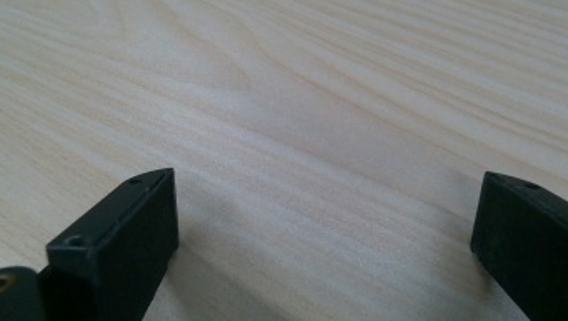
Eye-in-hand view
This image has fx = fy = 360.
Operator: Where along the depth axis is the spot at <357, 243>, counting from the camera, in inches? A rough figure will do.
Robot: 4 in
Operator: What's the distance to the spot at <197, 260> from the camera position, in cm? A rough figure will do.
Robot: 10 cm
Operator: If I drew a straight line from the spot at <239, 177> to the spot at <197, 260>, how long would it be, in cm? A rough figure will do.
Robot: 3 cm
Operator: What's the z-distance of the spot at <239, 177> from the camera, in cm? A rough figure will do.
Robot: 11 cm
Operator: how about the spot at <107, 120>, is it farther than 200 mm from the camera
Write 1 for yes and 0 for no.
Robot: 0
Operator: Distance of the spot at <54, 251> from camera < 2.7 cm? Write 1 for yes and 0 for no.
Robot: 0
